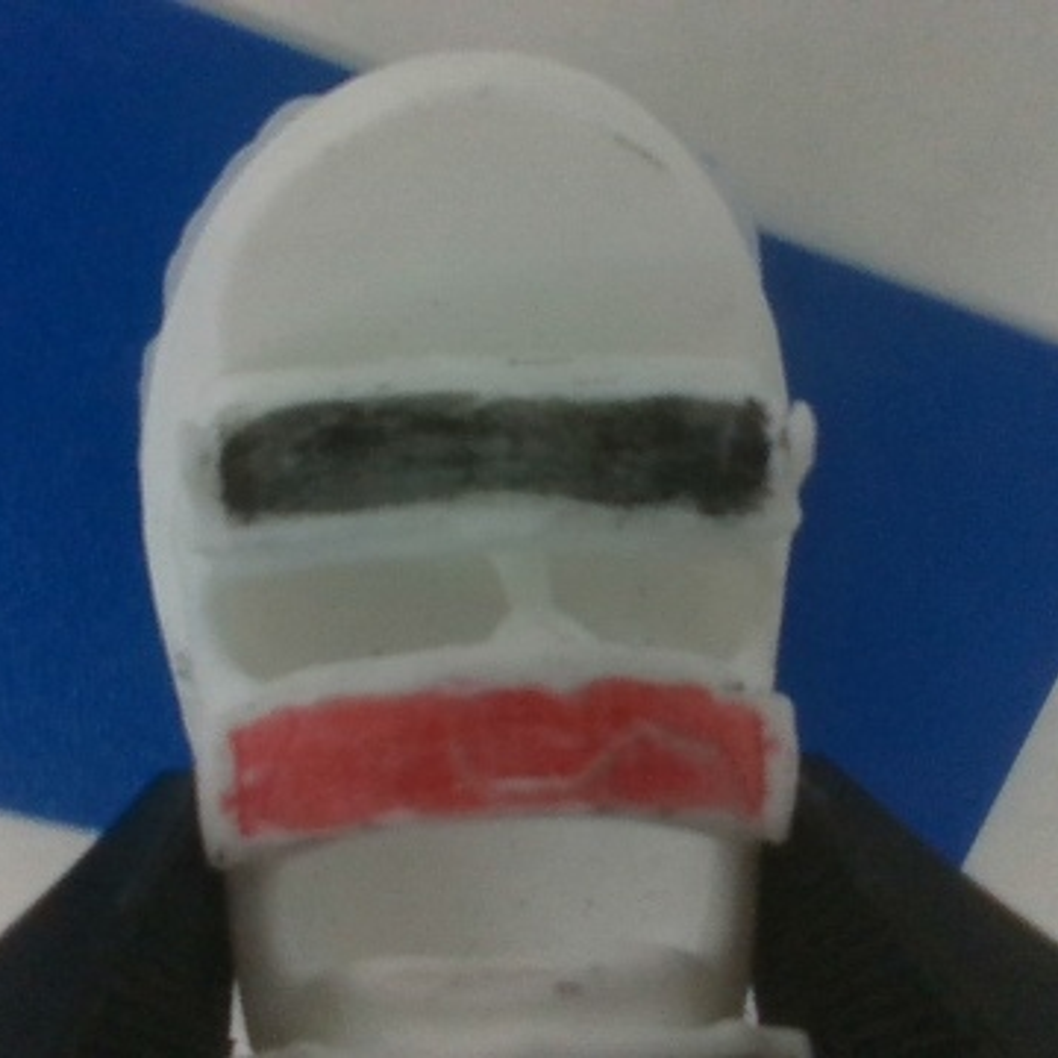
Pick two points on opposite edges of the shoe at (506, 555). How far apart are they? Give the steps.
Physical size ≈ 8.0 cm
Edges: (148, 555), (789, 555)
Size in pixels = 789 - 148 = 641 px
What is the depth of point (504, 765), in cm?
10.0
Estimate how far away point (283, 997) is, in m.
0.102
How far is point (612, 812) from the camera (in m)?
0.101
